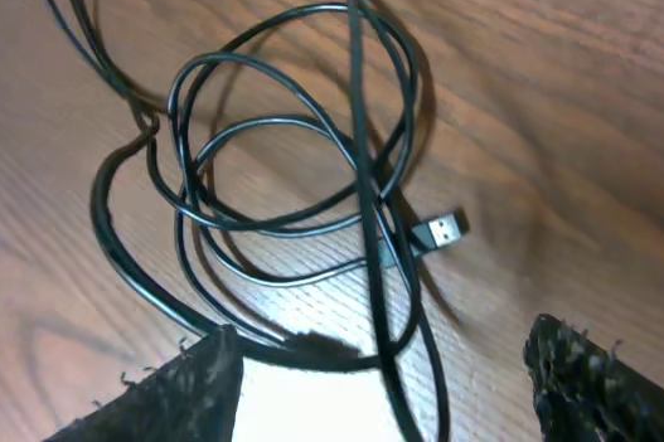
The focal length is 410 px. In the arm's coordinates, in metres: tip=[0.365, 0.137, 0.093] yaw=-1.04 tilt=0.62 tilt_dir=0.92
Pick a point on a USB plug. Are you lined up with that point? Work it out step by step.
USB plug: at (442, 231)
Going straight down, the gripper lands at: (432, 316)
Error right in the picture ≈ 0.006 m
Error up in the picture ≈ 0.040 m
Picture right, in the arm's axes = (cos(yaw), sin(yaw)) = (cos(-1.04), sin(-1.04)) = (0.506, -0.862)
Picture up, in the arm's axes = (-sin(yaw), cos(yaw)) = (0.862, 0.506)
Move = error right × picture right + error up × picture up = 0.006 × (0.506, -0.862) + 0.040 × (0.862, 0.506) = (0.038, 0.015) m
New position = tip + move = (0.365, 0.137) + (0.038, 0.015) = (0.403, 0.152) m
Length of the move = √(0.038² + 0.015²) = 0.041 m
Lined up (within 0.02 m)? 0.041 ≥ 0.02, so no
